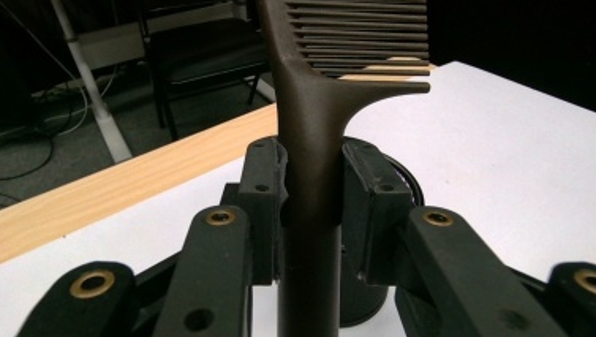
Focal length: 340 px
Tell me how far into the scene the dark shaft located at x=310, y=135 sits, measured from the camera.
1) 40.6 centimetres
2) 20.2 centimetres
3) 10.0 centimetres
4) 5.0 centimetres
3
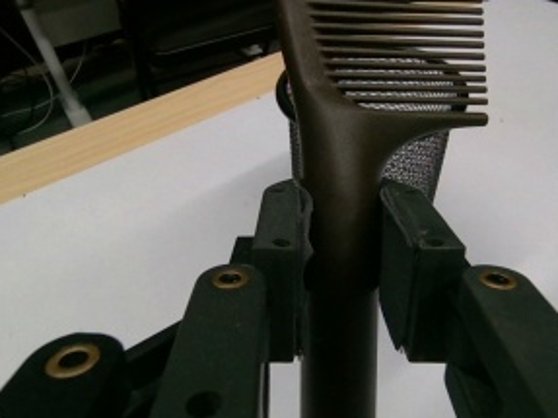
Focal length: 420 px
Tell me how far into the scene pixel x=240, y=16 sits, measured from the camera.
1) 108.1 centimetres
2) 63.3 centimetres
1
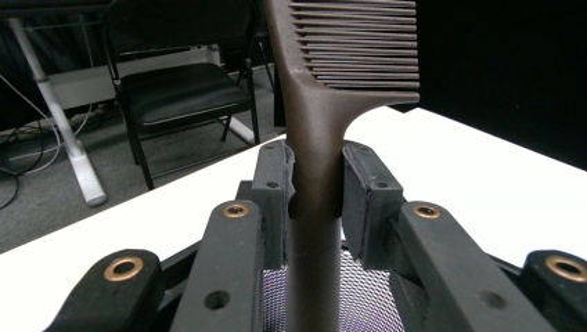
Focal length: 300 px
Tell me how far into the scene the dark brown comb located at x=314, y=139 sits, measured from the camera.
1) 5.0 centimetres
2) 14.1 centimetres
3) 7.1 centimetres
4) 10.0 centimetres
4
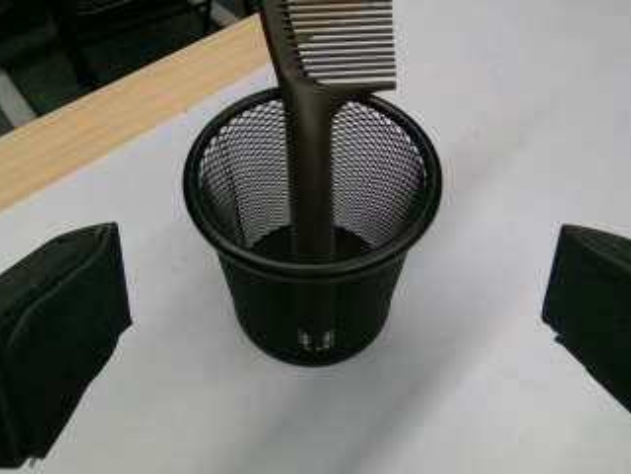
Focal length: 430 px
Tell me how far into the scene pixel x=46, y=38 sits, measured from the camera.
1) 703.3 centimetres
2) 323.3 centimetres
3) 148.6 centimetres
3
